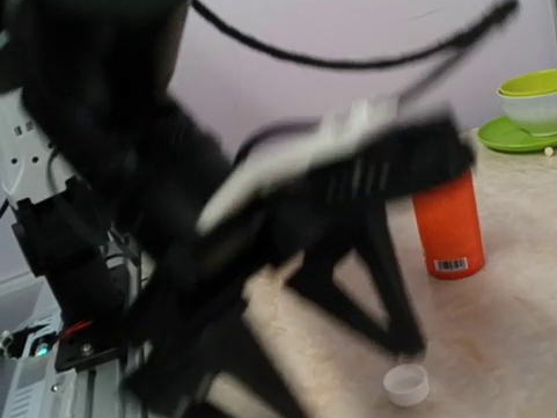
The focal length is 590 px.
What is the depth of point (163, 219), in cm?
22.0
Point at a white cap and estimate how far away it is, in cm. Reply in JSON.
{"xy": [405, 382], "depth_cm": 38.1}
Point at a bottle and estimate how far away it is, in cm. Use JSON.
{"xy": [446, 211], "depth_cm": 47.3}
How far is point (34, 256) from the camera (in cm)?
50.3
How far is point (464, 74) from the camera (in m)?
0.897
